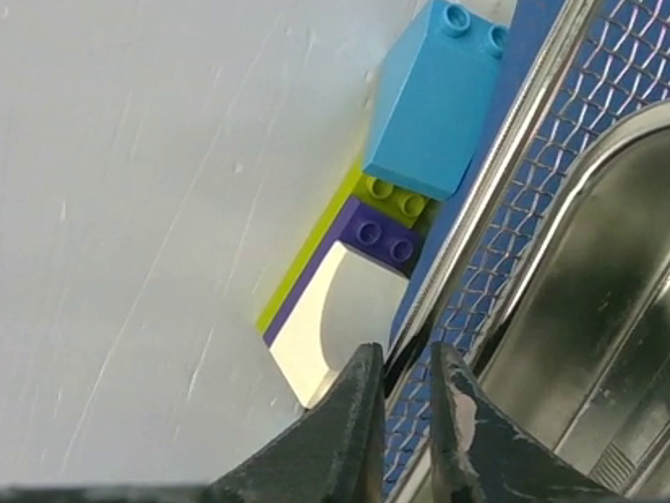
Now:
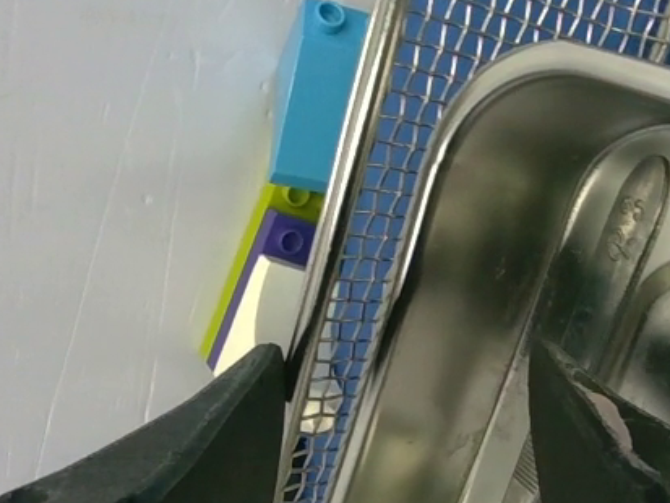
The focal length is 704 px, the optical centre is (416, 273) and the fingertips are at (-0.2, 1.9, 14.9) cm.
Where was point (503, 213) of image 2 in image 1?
[619, 248]
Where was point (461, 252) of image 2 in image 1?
[575, 279]
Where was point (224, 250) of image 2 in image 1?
[299, 229]
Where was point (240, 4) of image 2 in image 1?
out of view
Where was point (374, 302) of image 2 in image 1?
[479, 315]
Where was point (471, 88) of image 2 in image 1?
[628, 123]
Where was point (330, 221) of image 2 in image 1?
[464, 231]
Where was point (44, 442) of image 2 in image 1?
[93, 391]
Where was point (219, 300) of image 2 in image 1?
[285, 278]
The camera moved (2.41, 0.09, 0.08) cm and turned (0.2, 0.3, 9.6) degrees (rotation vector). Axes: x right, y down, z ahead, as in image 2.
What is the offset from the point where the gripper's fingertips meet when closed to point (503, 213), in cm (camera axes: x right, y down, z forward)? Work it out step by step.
Same point in image 1: (619, 248)
Lens distortion: small
Without the rotation = (619, 248) rotated by (-0.2, -0.3, -9.6) degrees = (608, 217)
Shift in x = 608 - 503 = 105 px
Pixels from centre = 608 - 416 = 192 px
Depth = (focal length · move right - pixels from centre · move ahead) / shift = (704 · 2.41 - 192 · 0.08) / 105 = (1696.64 - 15.36) / 105 = 1681.28 / 105 = 16.0 cm
Right of the camera = (x - centre x) · depth / focal length = (503 - 416) · 16.0 / 704 = 2.0 cm
Down from the camera = (y - centre y) · depth / focal length = (213 - 273) · 16.0 / 704 = -1.4 cm
Offset = (right, down, depth) - fingertips = (2.0, -1.4, 16.0) - (-0.2, 1.9, 14.9) = (2.2, -3.3, 1.1) cm
Between the fingers? no
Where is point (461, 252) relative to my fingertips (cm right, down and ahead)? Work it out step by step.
Same point in image 1: (575, 279)
Lens distortion: small
Without the rotation = (575, 279) rotated by (-0.2, -0.3, -9.6) degrees = (570, 255)
Shift in x = 570 - 461 = 109 px
Pixels from centre = 570 - 416 = 154 px
Depth = (focal length · move right - pixels from centre · move ahead) / shift = (704 · 2.41 - 154 · 0.08) / 109 = (1696.64 - 12.32) / 109 = 1684.32 / 109 = 15.5 cm
Right of the camera = (x - centre x) · depth / focal length = (461 - 416) · 15.5 / 704 = 1.0 cm
Down from the camera = (y - centre y) · depth / focal length = (252 - 273) · 15.5 / 704 = -0.5 cm
Offset = (right, down, depth) - fingertips = (1.0, -0.5, 15.5) - (-0.2, 1.9, 14.9) = (1.2, -2.4, 0.6) cm
Between the fingers? no
